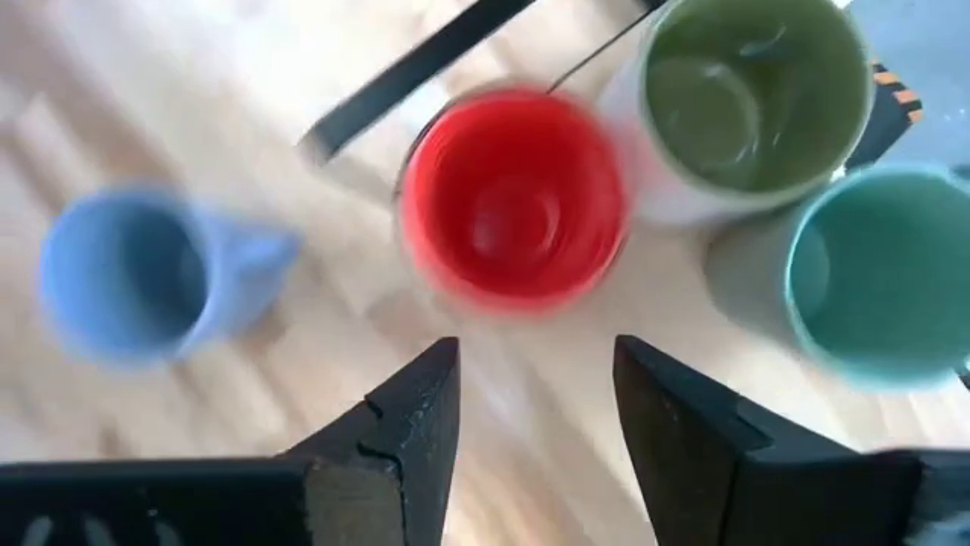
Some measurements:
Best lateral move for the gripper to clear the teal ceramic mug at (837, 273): left.
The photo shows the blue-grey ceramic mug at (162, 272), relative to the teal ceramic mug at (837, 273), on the left.
